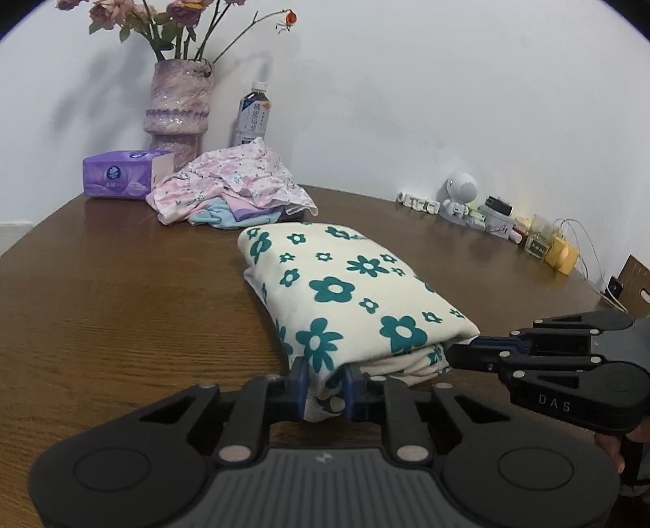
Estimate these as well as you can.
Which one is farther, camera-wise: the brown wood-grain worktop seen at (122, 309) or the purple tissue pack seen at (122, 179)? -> The purple tissue pack is further.
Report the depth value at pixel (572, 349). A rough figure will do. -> The depth is 0.16 meters.
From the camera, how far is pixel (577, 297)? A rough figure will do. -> The depth is 0.53 meters.
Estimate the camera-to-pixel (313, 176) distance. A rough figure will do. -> Its depth is about 0.67 meters.
